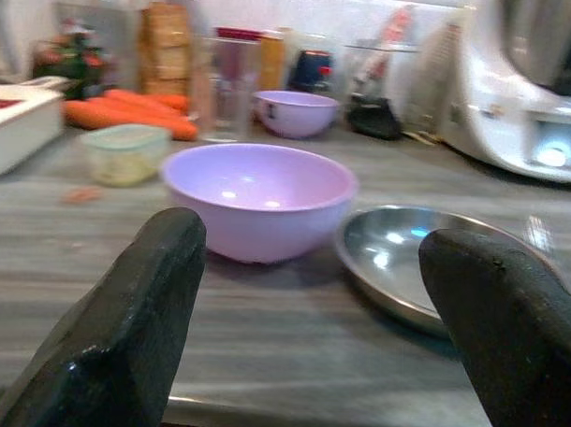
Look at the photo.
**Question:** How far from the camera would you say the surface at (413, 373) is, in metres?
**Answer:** That's 0.201 m.

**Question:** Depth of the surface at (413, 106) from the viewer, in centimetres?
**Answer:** About 73.8 cm.

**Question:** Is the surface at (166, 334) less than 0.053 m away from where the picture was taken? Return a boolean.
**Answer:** false

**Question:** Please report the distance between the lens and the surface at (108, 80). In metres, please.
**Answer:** It's about 0.676 m away.

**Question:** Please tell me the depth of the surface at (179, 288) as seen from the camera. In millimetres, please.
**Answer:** 79 mm or so.

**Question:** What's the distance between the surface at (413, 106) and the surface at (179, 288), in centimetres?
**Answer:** Looks like 74.9 cm.

